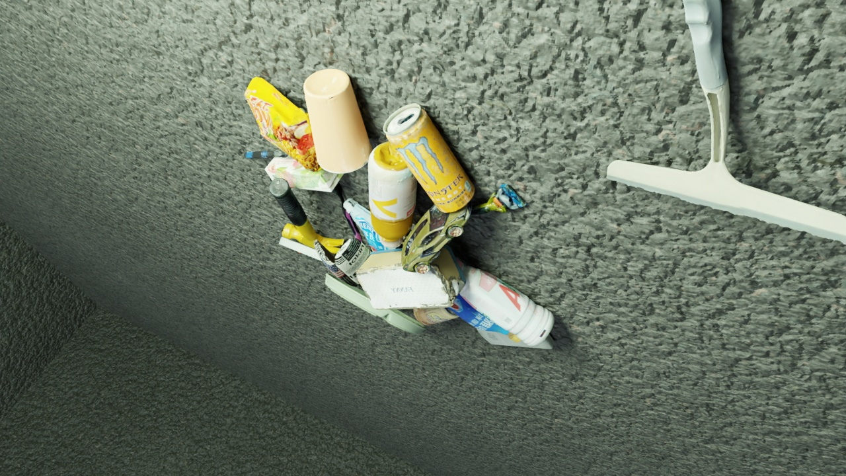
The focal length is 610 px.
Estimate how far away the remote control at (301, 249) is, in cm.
123.6
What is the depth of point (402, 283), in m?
0.946
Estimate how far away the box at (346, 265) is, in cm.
112.4
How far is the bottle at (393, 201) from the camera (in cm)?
88.0
